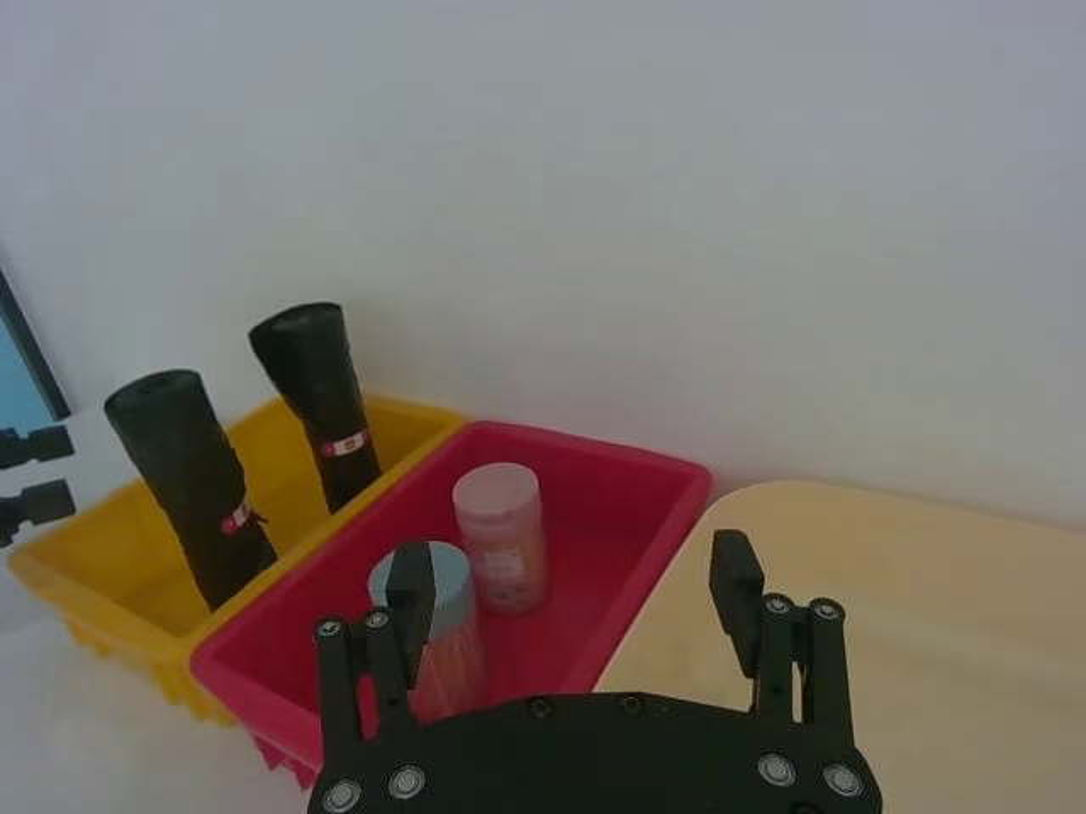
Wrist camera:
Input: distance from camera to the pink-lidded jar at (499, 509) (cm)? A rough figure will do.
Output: ~36 cm
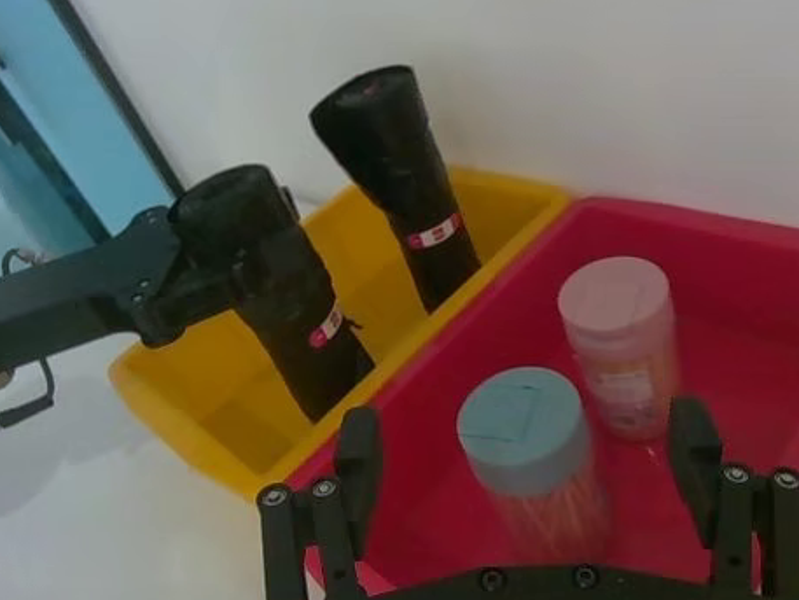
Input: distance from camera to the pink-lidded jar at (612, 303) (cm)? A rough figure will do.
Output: ~30 cm
